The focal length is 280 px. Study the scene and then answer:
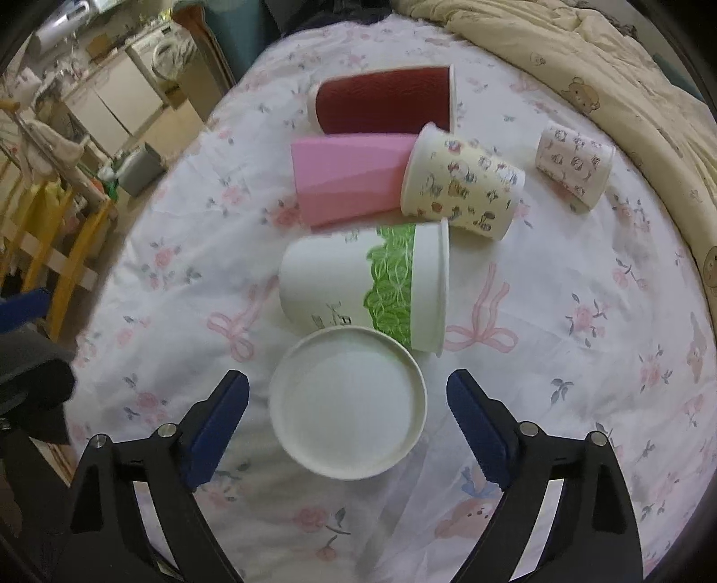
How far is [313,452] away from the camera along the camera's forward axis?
79 millimetres

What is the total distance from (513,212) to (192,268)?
0.240 m

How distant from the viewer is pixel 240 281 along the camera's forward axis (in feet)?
0.641

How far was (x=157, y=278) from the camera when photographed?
212 mm

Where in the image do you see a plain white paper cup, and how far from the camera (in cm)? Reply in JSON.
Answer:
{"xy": [348, 404], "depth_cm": 8.5}

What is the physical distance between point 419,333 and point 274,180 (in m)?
0.197

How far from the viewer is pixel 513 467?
5.6cm

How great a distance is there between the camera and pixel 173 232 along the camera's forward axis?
22.2 cm

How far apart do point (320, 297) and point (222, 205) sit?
168mm

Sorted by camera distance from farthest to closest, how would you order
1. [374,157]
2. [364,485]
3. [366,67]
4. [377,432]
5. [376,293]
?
[366,67] > [374,157] > [364,485] > [376,293] > [377,432]

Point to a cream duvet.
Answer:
(605,57)

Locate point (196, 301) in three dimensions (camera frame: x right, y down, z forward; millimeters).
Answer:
(-118, 2, 193)

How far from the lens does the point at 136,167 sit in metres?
0.990

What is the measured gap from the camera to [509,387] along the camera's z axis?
141mm

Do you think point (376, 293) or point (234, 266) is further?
point (234, 266)

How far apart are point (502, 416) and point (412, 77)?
0.225 m

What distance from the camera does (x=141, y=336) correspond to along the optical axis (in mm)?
182

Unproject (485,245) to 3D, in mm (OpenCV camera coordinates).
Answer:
(99, -38, 177)

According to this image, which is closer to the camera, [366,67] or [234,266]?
[234,266]
